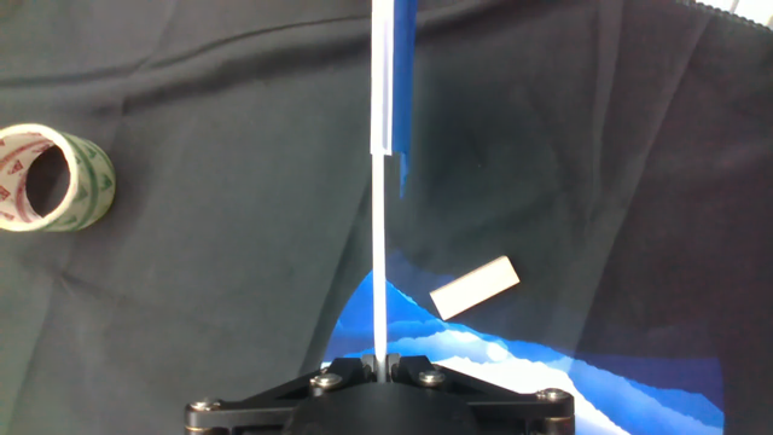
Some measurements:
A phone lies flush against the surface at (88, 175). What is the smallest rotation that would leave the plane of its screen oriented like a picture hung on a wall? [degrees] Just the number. 3
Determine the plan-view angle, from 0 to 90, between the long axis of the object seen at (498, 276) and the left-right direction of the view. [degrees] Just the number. 26
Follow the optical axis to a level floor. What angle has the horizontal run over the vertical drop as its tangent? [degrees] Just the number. 2
